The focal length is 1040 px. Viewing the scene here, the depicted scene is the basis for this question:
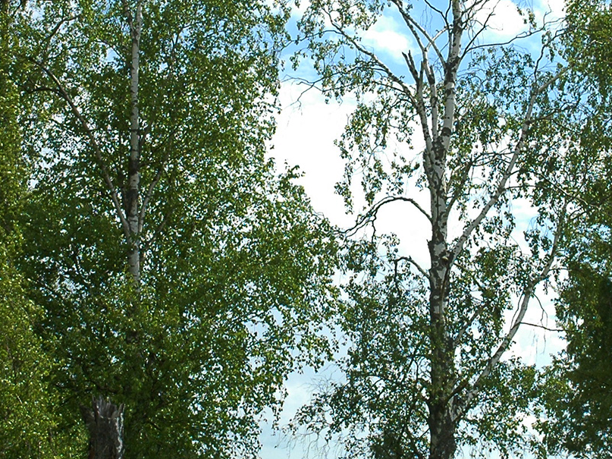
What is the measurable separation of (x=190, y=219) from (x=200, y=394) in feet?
11.9

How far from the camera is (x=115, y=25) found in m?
20.2

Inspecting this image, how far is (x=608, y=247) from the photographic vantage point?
20750mm

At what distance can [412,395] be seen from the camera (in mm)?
20634

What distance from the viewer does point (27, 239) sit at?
64.5 ft

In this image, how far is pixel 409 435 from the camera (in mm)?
20874

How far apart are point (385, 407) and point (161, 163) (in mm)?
6588

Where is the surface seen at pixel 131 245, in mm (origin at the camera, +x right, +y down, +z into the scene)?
(-3246, 293, 19336)

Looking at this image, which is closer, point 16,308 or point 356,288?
point 16,308

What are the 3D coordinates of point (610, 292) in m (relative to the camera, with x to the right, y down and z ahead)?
(7.82, 1.61, 26.63)

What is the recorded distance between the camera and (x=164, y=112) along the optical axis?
20705 mm

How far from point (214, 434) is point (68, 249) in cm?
475

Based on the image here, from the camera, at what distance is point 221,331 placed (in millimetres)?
18971

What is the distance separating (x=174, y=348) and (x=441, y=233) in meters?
6.06

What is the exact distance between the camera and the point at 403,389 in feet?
67.9

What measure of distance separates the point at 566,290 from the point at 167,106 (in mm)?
8841

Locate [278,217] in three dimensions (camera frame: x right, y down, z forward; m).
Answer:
(-0.52, -0.24, 19.99)

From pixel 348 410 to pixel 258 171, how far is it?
5.13m

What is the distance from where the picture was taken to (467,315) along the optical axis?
21009 millimetres

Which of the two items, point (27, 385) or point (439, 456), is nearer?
point (27, 385)
